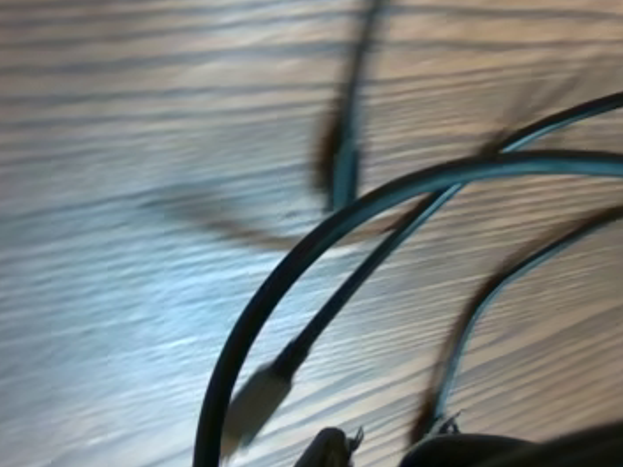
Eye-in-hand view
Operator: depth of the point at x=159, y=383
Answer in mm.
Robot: 201 mm.
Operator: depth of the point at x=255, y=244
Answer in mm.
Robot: 184 mm.
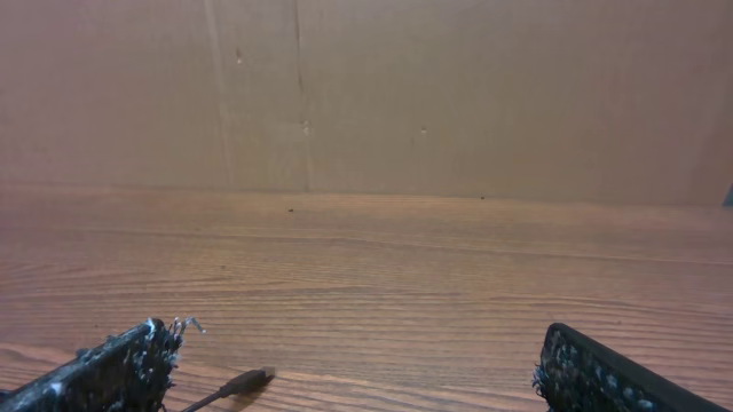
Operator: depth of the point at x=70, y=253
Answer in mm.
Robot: 488 mm.
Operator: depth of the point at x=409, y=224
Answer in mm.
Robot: 539 mm.
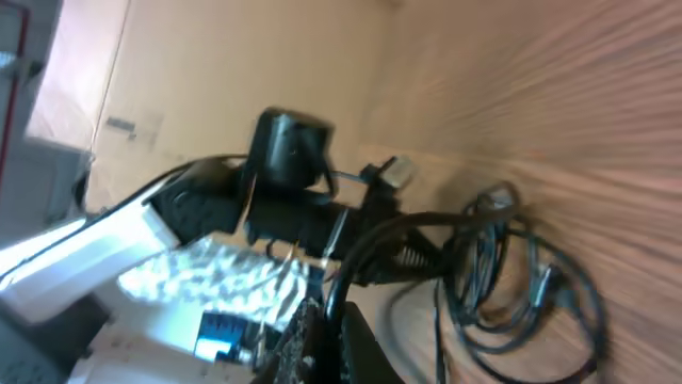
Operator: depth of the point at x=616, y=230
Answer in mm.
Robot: 201 mm.
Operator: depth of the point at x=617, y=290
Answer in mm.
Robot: 191 mm.
